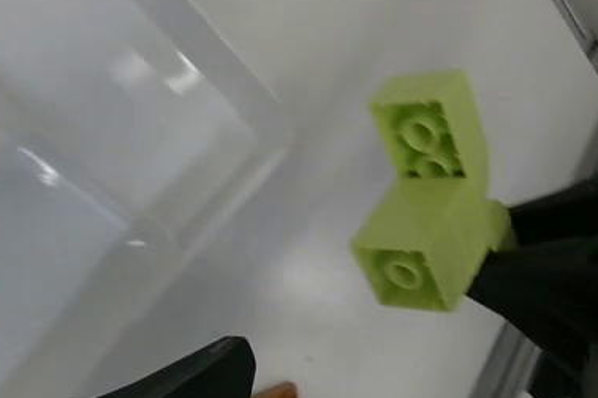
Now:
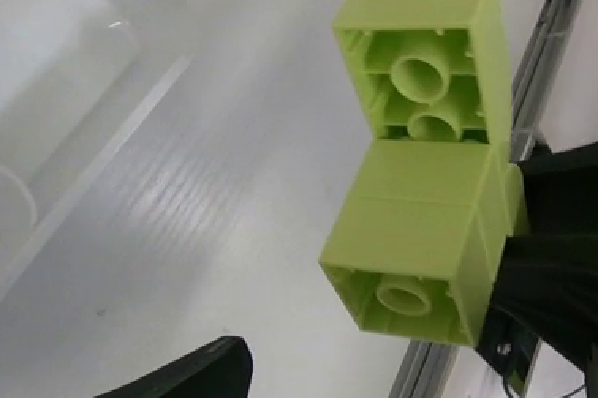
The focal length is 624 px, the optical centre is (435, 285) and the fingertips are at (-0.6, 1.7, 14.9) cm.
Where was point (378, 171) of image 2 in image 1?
[397, 196]
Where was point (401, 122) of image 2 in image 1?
[413, 166]
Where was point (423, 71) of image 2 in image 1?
[423, 131]
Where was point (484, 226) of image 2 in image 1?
[459, 228]
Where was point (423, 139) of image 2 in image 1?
[428, 177]
